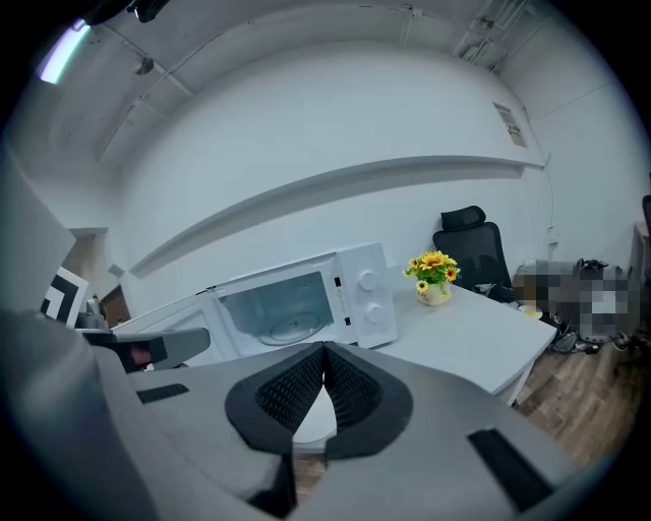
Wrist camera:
Operator: What's the distance from my viewpoint to the point at (318, 355)?
Robot: 9.6 centimetres
Operator: Determine whether the point at (330, 147) is positioned at a distance of less than 50 centimetres from the camera.
Robot: no
Operator: Calculate the distance from the point at (318, 355) to the point at (261, 305).
Robot: 57.3 centimetres
Operator: Please report the distance between the lens and the point at (433, 219).
Robot: 102.4 centimetres
